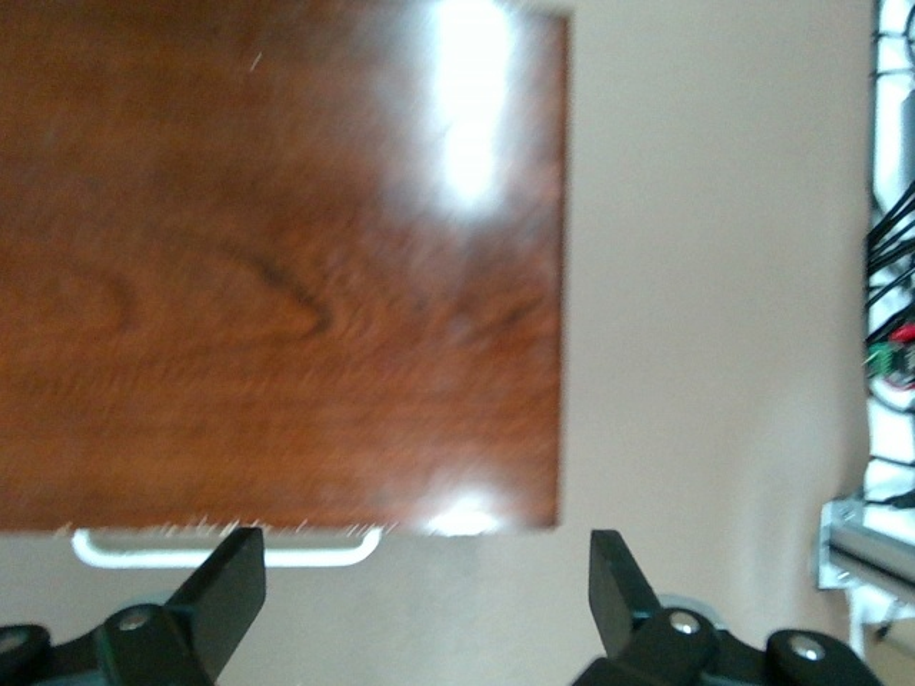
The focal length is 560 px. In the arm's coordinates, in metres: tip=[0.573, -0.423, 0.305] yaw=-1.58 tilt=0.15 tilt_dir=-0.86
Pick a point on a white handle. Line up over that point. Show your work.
White handle: pixel (145, 558)
Where the gripper would land: (417, 481)
Gap right in the picture ~ -0.152 m
Gap up in the picture ~ -0.050 m
Picture right, in the arm's axes = (cos(yaw), sin(yaw)) = (cos(-1.58), sin(-1.58)) = (-0.009, -1.000)
Picture up, in the arm's axes = (-sin(yaw), cos(yaw)) = (1.000, -0.009)
Move = gap right * picture right + gap up * picture up = -0.152 * (-0.009, -1.000) + (-0.050) * (1.000, -0.009) = (-0.049, 0.152) m
Target = tip + move = (0.573, -0.423) + (-0.049, 0.152) = (0.524, -0.271) m
Distance to move = sqrt((-0.049)**2 + 0.152**2) = 0.160 m
Already lined up (within 0.02 m)? 0.160 >= 0.02, so no
